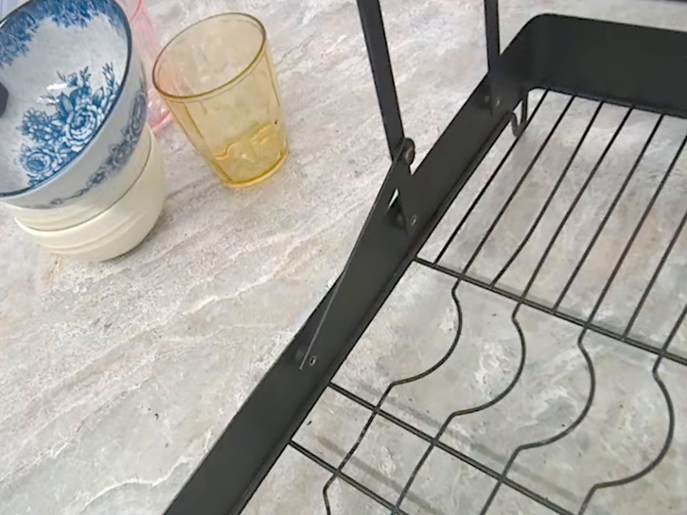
### Judging by the image, how wide do you think the amber tumbler at 221,96 is, in centimetres? Tell me briefly.
7.3 cm wide.

### From where this photo was taken, how far away is the blue-patterned bowl at 64,118, in centimetres? Tell me briefly.
Somewhere near 36.7 cm.

